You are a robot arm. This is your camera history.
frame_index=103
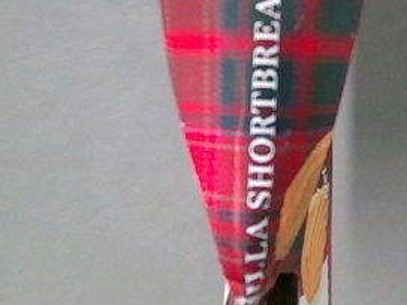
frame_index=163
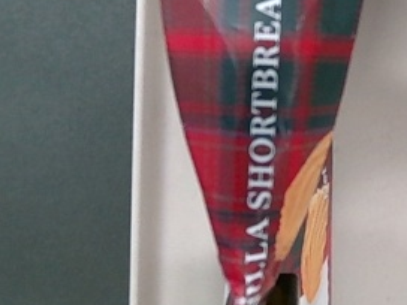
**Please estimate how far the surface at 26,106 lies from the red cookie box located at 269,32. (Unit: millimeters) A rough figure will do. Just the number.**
157

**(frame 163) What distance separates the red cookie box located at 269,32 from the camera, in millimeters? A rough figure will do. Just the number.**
91

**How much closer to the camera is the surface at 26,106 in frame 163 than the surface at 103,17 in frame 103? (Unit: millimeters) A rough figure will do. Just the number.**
203

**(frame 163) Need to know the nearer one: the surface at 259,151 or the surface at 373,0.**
surface at 259,151

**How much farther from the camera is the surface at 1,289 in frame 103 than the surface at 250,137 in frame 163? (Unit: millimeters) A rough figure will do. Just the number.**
397

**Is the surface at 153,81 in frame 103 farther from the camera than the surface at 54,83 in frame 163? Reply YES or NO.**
YES.

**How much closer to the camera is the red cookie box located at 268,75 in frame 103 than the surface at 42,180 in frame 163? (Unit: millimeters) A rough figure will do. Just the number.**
137

